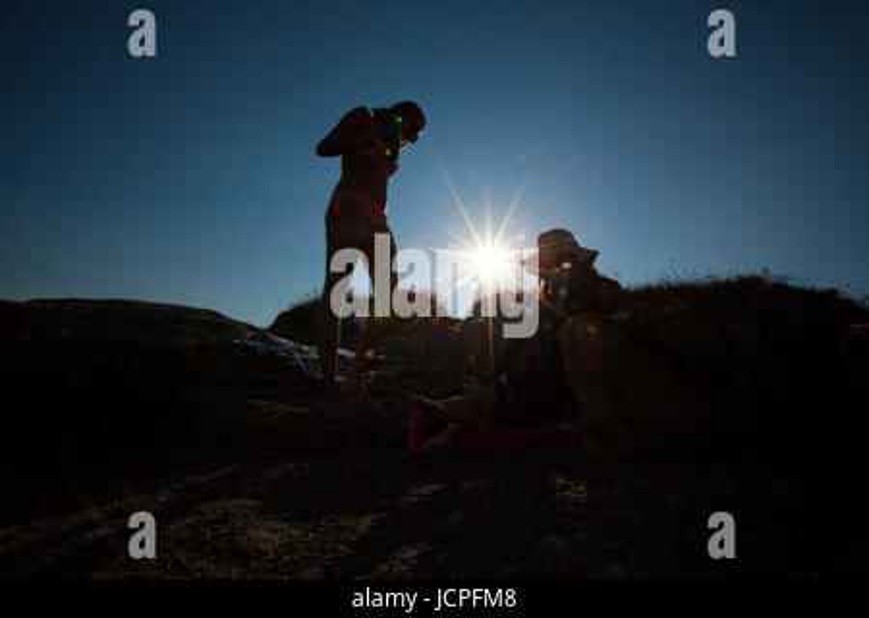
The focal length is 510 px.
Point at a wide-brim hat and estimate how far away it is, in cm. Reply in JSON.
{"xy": [557, 253], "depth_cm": 223.5}
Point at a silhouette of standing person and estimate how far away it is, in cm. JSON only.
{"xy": [360, 217], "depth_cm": 287.9}
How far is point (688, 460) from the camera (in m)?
1.81
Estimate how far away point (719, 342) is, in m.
1.64
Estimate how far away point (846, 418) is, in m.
1.58
